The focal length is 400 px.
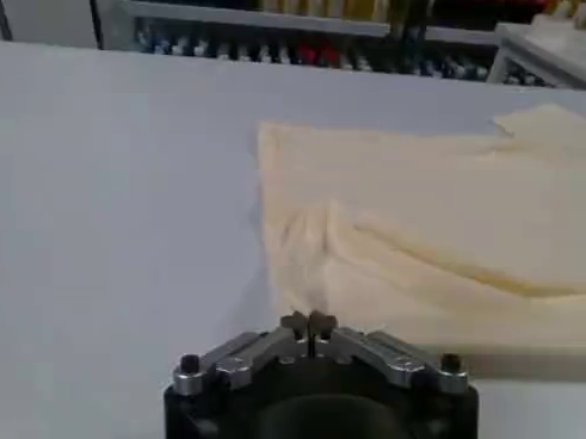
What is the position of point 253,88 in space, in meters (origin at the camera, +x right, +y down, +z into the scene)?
(-0.055, -0.182, 0.550)

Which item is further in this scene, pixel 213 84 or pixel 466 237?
pixel 213 84

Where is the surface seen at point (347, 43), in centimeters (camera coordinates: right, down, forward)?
(21.1, -67.8, 152.6)

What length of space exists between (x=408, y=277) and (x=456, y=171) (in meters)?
0.194

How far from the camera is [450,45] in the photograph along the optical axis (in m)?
1.546

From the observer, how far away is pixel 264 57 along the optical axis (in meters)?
1.391

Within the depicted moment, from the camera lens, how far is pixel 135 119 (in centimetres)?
44.0

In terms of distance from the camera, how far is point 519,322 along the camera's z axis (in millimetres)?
261

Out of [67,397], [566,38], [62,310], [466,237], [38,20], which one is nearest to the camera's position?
[67,397]

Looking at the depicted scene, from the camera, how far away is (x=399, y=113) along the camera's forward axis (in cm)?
53.6

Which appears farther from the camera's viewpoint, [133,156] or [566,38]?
[566,38]

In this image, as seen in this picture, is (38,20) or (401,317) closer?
(401,317)

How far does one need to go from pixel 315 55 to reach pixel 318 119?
3.281 ft

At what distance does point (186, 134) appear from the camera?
426 mm

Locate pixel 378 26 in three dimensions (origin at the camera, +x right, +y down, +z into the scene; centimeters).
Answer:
(28.4, -63.7, 131.1)

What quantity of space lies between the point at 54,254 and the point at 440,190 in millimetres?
339

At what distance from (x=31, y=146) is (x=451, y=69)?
1.454 metres

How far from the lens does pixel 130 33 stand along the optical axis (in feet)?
4.704

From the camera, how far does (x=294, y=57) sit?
1.419 meters

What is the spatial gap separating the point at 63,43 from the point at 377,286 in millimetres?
2101

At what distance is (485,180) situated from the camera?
1.367 ft

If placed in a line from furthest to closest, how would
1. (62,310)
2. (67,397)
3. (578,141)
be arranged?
1. (578,141)
2. (62,310)
3. (67,397)

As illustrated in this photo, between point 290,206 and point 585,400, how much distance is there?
23.4 centimetres
